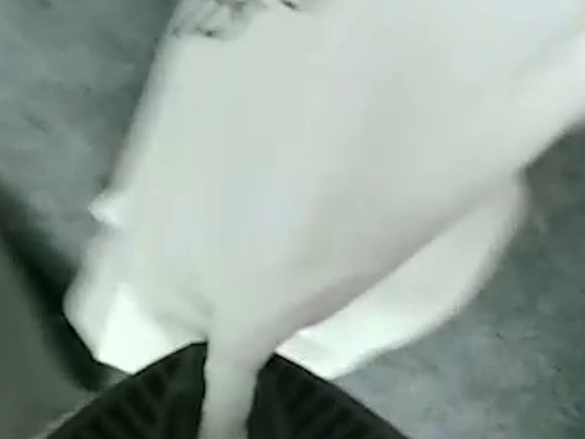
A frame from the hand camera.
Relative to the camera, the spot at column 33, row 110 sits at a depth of 246 millimeters.
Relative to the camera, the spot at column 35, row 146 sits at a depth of 249 millimeters.
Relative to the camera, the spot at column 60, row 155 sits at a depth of 248 millimeters.
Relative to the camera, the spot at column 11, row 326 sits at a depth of 250 millimeters.
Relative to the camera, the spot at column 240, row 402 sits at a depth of 129 millimeters.
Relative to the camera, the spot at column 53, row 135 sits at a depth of 247 millimeters.
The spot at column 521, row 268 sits 234 millimeters from the camera.
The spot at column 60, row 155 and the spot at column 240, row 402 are 143 millimeters apart.
